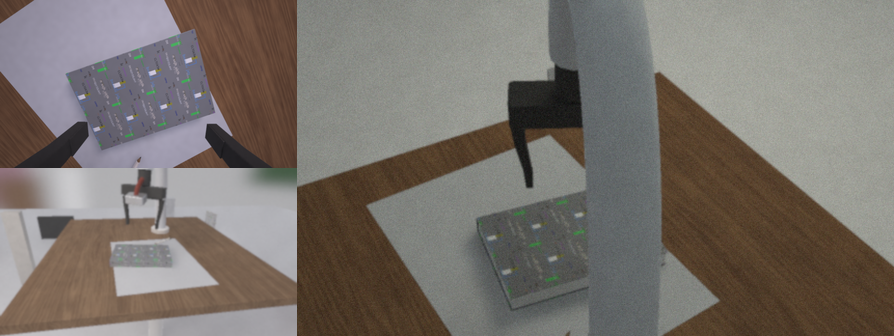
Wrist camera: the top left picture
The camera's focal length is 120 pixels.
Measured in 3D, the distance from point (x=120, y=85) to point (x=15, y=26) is 7.4 inches.
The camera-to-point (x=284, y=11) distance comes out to 7.7 inches.
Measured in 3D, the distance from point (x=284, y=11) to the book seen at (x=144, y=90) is 10.6 inches.
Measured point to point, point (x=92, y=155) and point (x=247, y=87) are 12.8 inches apart.
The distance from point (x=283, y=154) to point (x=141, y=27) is 15.3 inches.
